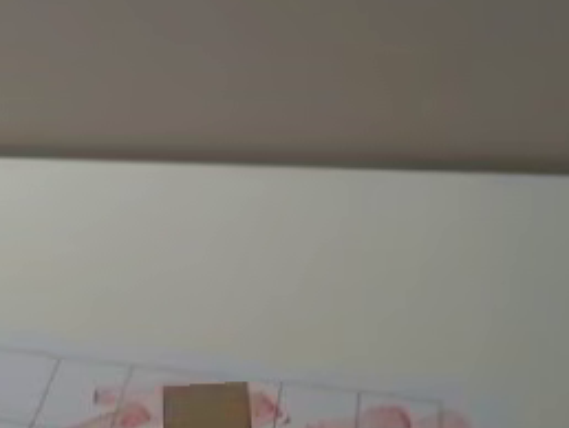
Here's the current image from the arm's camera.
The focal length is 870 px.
depth of pixel [243, 182]
Give it in inches. A rough figure will do. 18
what is distance of pixel [89, 365] to the camera
Give it in inches. A rough figure will do. 14
Find the distance between pixel [7, 411] and the camera. Give it in inches. A rough figure will do. 14
In this image, which is closer: pixel [552, 287] or pixel [137, 422]? pixel [137, 422]
What distance is pixel [23, 409] from the camera at, in inches? A rough figure will do. 14
Depth to pixel [484, 47], please. Give it in inches. A rough figure will do. 17
